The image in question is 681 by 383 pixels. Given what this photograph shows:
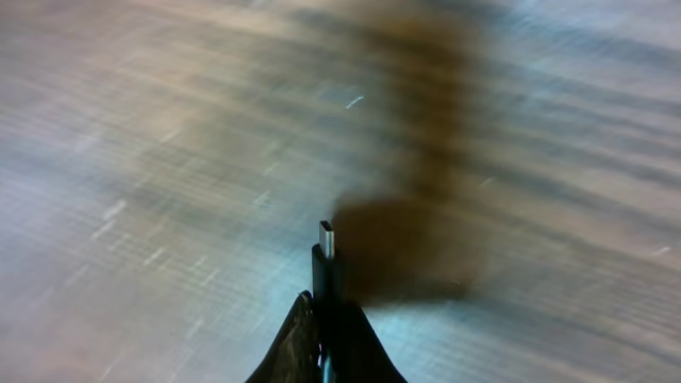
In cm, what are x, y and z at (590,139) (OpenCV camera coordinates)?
(5.5, -1.1, 7.5)

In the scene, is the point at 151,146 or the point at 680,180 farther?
the point at 151,146

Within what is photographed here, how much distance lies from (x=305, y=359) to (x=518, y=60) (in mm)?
74

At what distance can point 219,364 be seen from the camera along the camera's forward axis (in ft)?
0.422

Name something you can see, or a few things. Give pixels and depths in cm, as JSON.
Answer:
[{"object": "charger", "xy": [326, 255], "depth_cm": 9.5}]

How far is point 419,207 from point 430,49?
3.8 cm

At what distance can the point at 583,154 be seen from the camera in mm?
76

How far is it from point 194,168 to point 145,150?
0.017 metres

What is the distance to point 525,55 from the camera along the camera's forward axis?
2.88 inches

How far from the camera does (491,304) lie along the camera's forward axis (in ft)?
0.307

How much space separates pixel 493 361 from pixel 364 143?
0.240 feet

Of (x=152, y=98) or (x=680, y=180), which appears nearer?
(x=680, y=180)

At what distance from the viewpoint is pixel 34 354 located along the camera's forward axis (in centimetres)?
15.8

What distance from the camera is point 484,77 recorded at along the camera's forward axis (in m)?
0.076

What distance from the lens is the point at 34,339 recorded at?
154 millimetres

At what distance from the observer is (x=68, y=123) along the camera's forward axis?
10.9 cm

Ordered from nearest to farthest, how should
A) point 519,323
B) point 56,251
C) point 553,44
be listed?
point 553,44 → point 519,323 → point 56,251

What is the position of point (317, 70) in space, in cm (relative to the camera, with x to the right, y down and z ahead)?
(-0.5, -2.9, 8.5)
